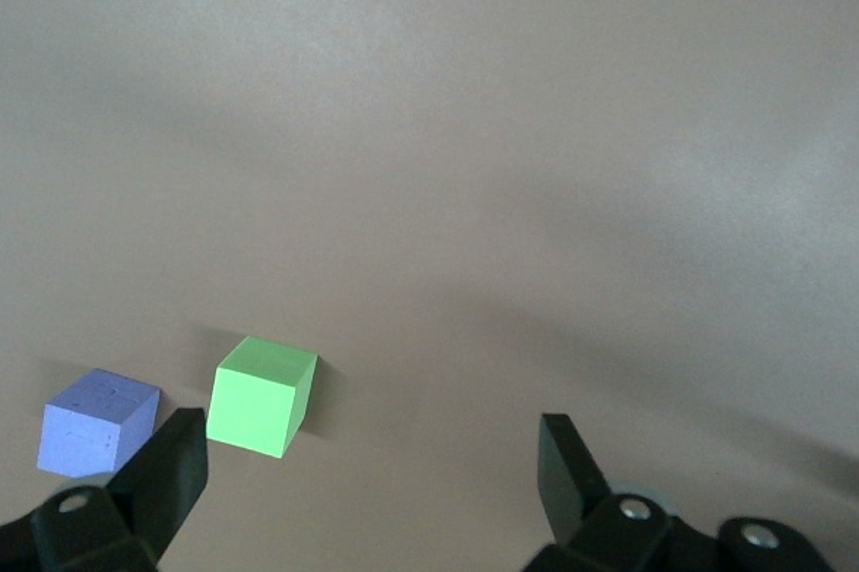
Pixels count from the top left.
the purple block @ [98, 422] distance from fingertips = 36.1 cm
the green block @ [263, 381] side relative to gripper (left/right) = Left
the green block @ [263, 381] depth along approach from fingertips = 23.8 cm
